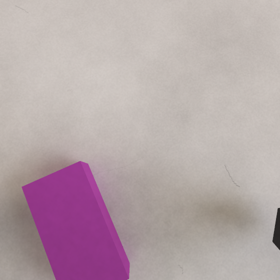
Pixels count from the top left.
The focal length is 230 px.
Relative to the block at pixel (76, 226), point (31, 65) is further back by 0.025 m.
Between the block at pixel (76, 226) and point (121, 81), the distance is 0.063 m.
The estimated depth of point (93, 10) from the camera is 0.112 m.
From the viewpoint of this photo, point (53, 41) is 0.109 m away.
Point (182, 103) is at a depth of 0.105 m.
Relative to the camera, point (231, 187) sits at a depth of 0.100 m.
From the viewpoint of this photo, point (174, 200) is 0.098 m away.
